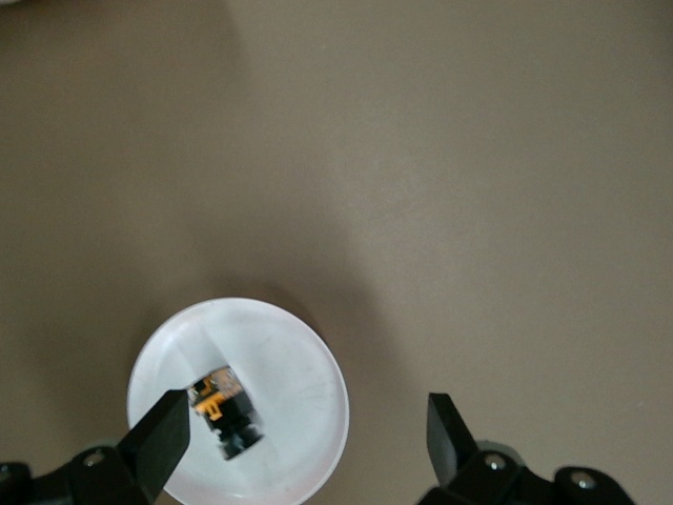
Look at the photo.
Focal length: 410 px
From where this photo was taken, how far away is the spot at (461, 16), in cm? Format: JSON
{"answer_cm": 33.7}
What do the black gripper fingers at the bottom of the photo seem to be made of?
They seem to be made of black plastic, with metal screws.
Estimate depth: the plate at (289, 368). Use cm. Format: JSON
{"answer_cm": 34.7}
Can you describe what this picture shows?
A small black and orange object sits on a round white plate on a plain beige-brown surface, with two black gripper fingers at the bottom edge.
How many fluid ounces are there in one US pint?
There are 16 US fluid ounces in one US pint.
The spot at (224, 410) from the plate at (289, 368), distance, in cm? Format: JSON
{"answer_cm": 6.2}
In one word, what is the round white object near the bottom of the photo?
Plate
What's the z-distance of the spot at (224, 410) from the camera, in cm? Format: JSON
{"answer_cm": 31.6}
